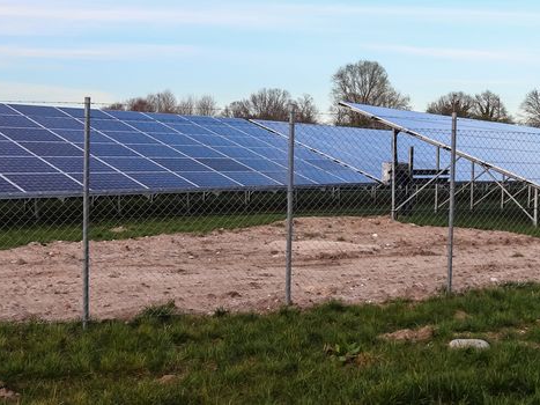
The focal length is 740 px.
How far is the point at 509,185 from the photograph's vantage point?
26.4 m

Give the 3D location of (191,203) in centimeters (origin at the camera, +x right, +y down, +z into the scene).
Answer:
(-223, 2, 2121)

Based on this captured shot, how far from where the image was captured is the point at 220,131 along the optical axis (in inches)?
1092

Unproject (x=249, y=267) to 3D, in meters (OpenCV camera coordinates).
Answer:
(-0.31, 0.98, 11.16)

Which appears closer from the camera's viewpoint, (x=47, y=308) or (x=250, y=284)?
(x=47, y=308)

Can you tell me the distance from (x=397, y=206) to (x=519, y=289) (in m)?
11.2

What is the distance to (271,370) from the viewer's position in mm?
5474

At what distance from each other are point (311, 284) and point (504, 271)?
3210mm

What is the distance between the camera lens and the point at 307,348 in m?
6.16

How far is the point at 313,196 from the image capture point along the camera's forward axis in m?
24.8

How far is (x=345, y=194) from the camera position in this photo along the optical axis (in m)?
25.6

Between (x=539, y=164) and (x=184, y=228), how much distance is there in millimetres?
9548

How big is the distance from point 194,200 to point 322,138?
10.1 metres

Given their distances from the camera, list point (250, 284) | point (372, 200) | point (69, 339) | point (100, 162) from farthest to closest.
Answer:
point (372, 200) → point (100, 162) → point (250, 284) → point (69, 339)

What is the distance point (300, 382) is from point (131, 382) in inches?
46.4

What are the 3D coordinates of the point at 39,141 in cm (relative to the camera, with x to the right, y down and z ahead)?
(-614, -162, 2002)

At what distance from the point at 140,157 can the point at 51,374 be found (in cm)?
1556

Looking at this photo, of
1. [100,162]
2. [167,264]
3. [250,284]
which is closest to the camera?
[250,284]

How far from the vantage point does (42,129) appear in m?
21.4

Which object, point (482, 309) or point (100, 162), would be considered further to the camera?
point (100, 162)

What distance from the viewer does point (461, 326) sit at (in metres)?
6.94

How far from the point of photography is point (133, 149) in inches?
840

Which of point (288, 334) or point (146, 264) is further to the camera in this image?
point (146, 264)
